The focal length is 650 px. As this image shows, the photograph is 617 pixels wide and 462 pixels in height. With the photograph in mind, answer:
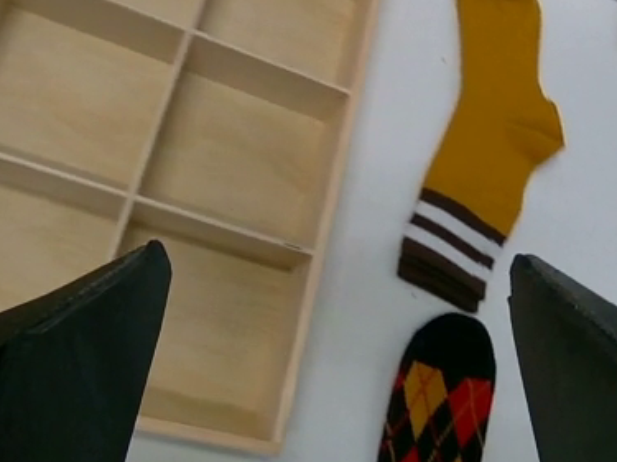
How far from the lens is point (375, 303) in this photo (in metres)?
0.44

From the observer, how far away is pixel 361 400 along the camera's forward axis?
422mm

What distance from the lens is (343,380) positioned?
1.380 feet

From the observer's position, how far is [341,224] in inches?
17.52

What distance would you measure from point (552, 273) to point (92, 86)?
0.35 metres

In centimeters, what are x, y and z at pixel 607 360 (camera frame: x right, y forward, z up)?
(4.2, 8.8, -1.8)

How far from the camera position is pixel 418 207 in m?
0.46

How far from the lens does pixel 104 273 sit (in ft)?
0.42

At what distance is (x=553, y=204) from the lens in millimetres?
509

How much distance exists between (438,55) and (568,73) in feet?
0.44

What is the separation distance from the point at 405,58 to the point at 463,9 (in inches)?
3.04

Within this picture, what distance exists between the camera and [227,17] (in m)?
0.45

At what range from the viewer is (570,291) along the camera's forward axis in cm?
11.4

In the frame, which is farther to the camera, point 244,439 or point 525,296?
point 244,439

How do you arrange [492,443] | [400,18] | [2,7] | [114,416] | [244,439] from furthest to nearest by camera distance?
1. [400,18]
2. [492,443]
3. [2,7]
4. [244,439]
5. [114,416]

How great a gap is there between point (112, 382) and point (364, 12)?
38.5cm

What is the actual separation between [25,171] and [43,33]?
0.340 ft

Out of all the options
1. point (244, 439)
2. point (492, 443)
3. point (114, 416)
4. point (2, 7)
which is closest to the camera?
point (114, 416)

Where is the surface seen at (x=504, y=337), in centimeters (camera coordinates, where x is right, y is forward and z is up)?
(14.3, 46.6, -7.8)

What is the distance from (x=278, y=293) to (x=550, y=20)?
35.9cm

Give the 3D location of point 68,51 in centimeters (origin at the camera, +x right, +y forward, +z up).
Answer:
(-14.9, 40.7, 11.2)

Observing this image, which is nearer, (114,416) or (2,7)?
(114,416)

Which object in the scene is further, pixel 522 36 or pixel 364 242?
pixel 522 36
